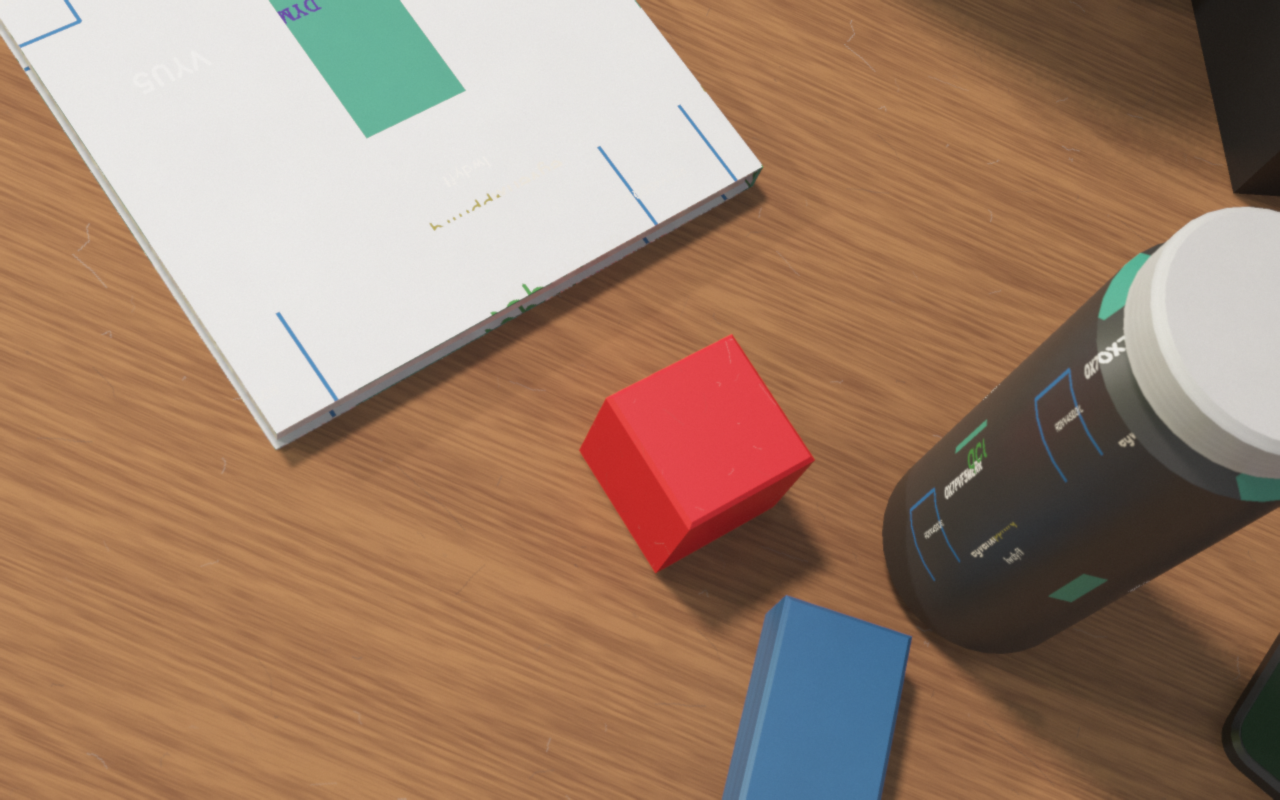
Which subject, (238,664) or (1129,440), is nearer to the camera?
(1129,440)

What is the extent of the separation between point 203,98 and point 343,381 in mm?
92

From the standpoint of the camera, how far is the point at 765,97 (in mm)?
509

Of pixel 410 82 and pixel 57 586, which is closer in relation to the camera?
pixel 57 586

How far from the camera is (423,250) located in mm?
449

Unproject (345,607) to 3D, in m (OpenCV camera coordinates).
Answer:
(-0.075, 0.053, 0.419)

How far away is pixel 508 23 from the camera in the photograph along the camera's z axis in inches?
19.04

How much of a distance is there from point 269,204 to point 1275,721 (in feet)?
1.017

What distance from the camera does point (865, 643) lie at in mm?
423

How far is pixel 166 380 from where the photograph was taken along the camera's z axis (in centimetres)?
43.2

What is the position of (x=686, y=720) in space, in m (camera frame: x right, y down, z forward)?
(0.012, 0.083, 0.427)

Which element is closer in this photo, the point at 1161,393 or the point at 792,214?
the point at 1161,393

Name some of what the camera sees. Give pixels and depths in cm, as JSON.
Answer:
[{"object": "cube", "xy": [694, 452], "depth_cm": 41.3}]

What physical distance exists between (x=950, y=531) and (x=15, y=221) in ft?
0.849

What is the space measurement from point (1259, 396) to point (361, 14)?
27.6cm

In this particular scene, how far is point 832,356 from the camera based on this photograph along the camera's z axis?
18.84 inches

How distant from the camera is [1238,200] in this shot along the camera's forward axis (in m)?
0.534

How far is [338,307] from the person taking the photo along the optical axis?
43.7cm
